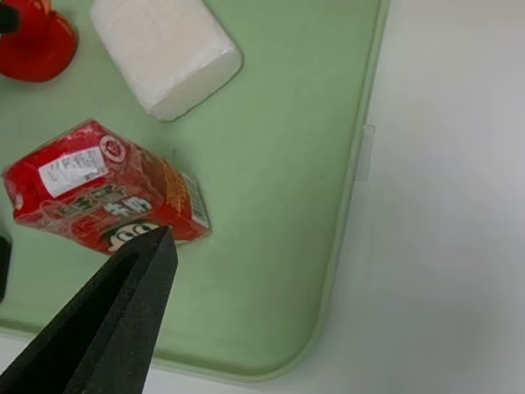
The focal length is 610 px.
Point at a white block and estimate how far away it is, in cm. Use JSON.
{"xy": [166, 40], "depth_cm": 32.6}
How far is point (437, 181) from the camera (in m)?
0.302
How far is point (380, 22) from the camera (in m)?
0.327
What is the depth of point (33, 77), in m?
0.365
